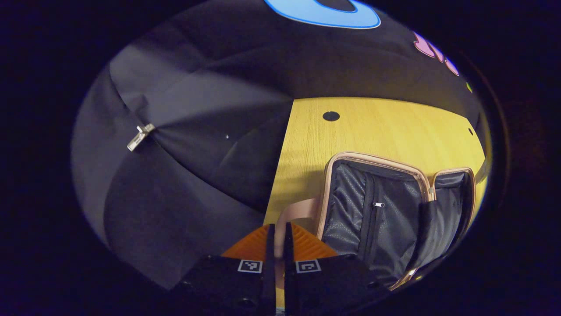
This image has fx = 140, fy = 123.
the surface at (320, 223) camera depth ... 13 cm
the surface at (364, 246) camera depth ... 12 cm
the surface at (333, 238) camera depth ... 13 cm
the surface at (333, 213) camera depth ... 15 cm
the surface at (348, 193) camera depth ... 16 cm
